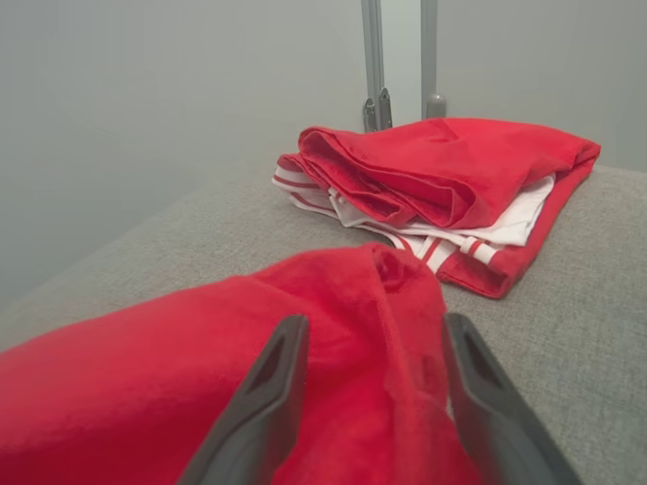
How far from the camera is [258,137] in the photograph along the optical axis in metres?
0.79

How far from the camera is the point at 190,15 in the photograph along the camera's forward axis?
646mm

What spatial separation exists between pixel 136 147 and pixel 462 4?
654 millimetres

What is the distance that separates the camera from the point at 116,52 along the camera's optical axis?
582 millimetres

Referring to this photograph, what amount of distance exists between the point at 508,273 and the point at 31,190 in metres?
0.53

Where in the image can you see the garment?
(73,402)

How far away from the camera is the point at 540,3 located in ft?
2.62

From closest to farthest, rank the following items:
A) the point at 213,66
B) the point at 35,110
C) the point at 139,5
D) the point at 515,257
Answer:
the point at 515,257 < the point at 35,110 < the point at 139,5 < the point at 213,66

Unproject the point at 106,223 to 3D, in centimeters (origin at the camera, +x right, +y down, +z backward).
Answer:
(-27.6, -2.3, -61.4)

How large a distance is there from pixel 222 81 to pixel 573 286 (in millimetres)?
616

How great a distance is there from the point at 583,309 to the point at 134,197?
0.58 meters

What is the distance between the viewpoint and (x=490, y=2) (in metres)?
0.84

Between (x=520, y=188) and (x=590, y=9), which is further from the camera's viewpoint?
(x=590, y=9)

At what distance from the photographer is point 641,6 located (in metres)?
0.72

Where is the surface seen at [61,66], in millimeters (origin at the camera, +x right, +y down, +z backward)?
(-282, -189, -539)

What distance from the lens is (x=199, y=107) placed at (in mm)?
687

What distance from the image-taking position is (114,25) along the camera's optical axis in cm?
57.3

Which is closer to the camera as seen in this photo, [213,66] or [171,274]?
[171,274]
